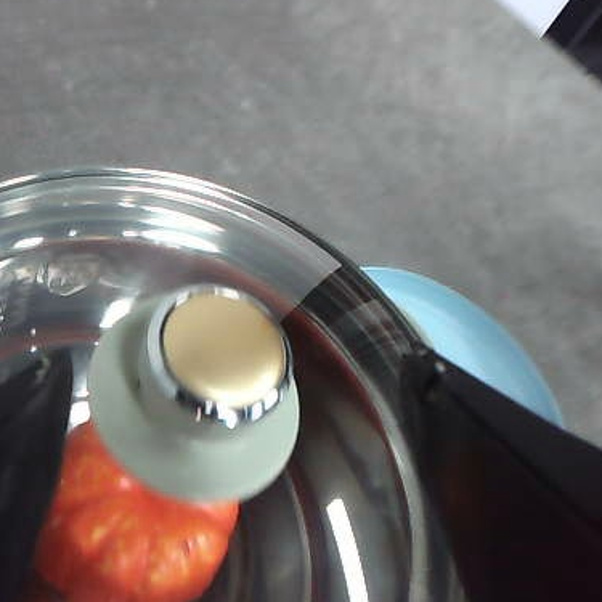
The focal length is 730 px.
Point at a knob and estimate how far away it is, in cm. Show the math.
Location: (204, 389)
Edges: (193, 286), (193, 500)
Size in pixels = 500 − 286 = 214 px
Real size ≈ 6.3 cm
Depth = focal length × real size / size in pixels = 730 × 6.3 / 214 = 21.5 cm
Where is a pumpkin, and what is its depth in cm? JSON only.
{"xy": [135, 532], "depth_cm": 26.3}
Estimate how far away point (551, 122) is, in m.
0.809
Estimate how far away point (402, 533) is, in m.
0.293
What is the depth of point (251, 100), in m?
0.643
